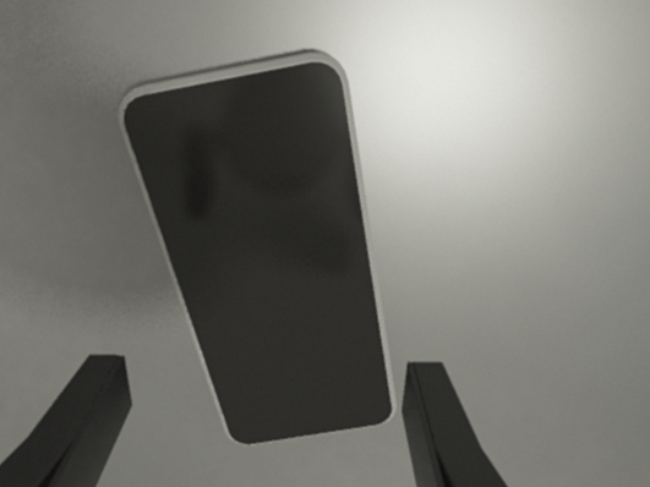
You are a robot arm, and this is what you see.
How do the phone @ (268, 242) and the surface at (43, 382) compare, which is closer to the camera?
Closer: the phone @ (268, 242)

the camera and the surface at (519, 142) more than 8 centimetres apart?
Yes.

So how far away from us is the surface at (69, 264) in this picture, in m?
That's 0.188 metres.

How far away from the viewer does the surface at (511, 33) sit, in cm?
The depth is 16.2 centimetres.

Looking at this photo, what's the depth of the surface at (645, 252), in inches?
About 7.7 inches.

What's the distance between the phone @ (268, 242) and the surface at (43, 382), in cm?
They're about 11.3 centimetres apart.

